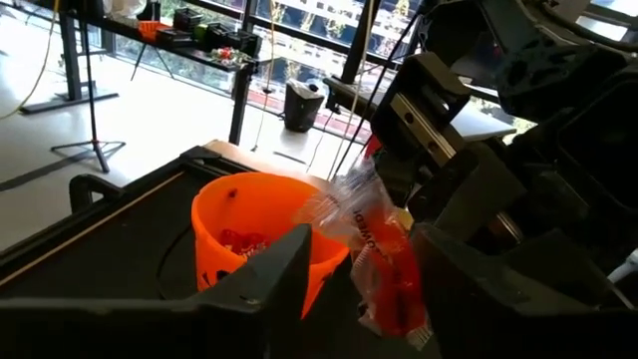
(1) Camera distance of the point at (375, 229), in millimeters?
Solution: 106mm
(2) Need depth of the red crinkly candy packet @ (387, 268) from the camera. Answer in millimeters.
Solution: 103mm
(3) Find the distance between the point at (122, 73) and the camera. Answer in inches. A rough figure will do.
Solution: 129in
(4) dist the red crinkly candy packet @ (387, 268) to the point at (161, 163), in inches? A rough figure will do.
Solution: 91in
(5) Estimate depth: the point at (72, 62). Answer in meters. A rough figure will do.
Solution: 2.40m
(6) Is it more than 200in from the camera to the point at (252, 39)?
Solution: no
